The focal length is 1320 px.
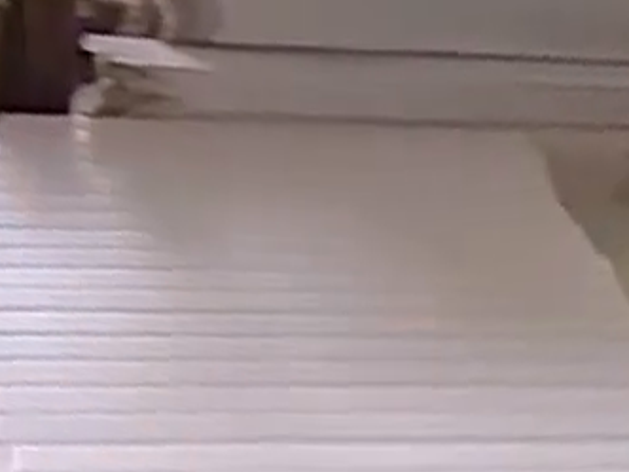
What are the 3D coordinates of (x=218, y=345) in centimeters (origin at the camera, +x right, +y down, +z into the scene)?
(-6.8, 7.9, 94.4)

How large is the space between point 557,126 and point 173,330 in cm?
30.9

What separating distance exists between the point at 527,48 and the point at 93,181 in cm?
28.5

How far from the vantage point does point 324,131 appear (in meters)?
0.79

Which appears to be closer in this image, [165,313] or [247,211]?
[247,211]

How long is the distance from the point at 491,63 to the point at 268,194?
16.1 centimetres

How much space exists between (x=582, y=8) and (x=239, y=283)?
30.2cm

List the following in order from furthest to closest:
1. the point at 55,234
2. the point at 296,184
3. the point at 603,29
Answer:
the point at 55,234 > the point at 296,184 > the point at 603,29

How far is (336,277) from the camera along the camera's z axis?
2.953ft

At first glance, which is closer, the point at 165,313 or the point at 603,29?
the point at 603,29

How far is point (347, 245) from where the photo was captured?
88.0cm

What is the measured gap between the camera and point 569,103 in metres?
0.79

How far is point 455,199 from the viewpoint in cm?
85.2

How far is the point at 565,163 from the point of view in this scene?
0.83 meters

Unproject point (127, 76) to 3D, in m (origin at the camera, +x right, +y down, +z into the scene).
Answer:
(-0.105, -0.090, 0.766)

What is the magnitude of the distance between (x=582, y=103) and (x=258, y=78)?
192mm

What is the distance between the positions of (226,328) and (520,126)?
263 millimetres

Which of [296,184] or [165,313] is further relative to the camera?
[165,313]

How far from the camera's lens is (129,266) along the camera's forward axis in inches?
36.06

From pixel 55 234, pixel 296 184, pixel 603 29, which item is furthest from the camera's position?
pixel 55 234

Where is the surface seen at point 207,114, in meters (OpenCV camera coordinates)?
(-0.061, -0.070, 0.779)

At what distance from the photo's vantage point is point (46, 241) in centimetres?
92.3
